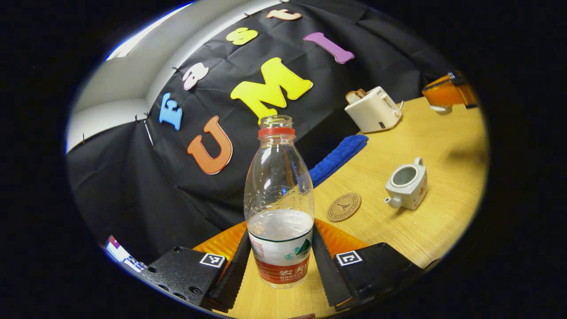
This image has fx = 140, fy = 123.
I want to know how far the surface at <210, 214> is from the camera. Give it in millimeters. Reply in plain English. It's roughly 700 millimeters from the lens.
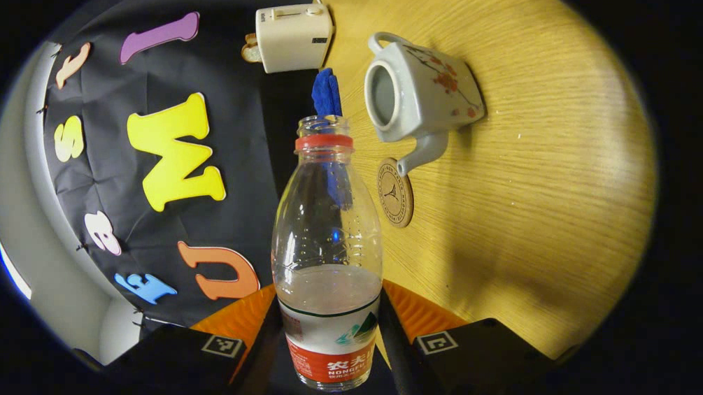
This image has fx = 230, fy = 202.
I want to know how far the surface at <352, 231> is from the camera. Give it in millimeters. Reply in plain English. It's roughly 100 millimeters from the lens.
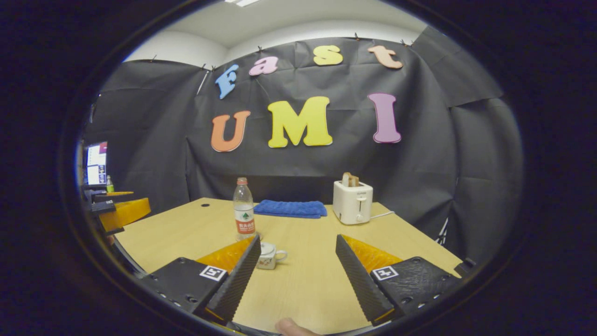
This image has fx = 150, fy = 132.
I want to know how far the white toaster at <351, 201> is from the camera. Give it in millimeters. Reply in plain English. It's roughly 552 millimeters from the lens.
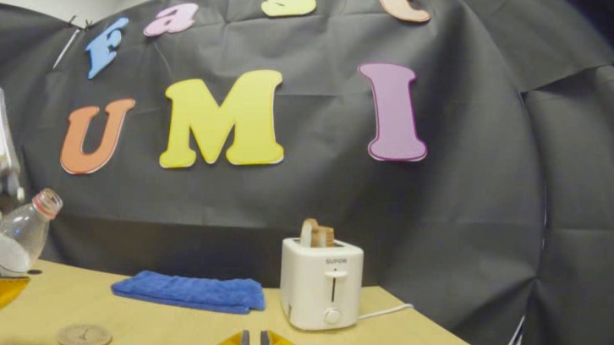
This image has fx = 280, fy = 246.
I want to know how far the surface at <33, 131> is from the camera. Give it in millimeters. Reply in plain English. It's roughly 650 millimeters from the lens.
